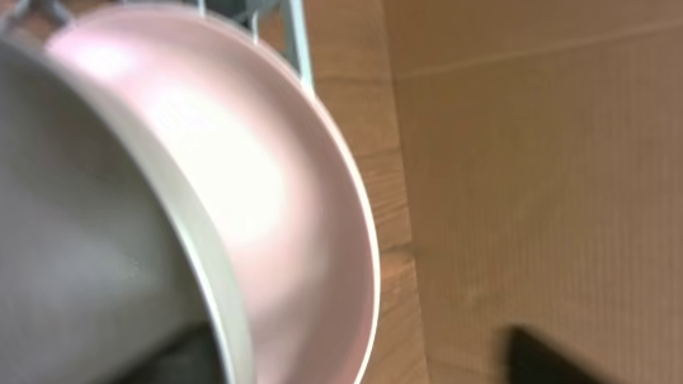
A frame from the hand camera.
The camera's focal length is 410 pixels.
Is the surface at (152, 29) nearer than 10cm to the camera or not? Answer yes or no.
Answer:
no
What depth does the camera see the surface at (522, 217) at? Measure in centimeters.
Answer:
Roughly 44.4cm from the viewpoint.
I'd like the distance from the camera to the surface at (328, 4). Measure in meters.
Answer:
Its depth is about 0.431m.
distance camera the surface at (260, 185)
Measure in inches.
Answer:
6.0in, roughly.
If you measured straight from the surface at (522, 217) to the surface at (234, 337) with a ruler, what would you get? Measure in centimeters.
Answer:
Estimated: 42.1cm.
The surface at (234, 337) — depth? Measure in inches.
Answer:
I'd say 3.4in.
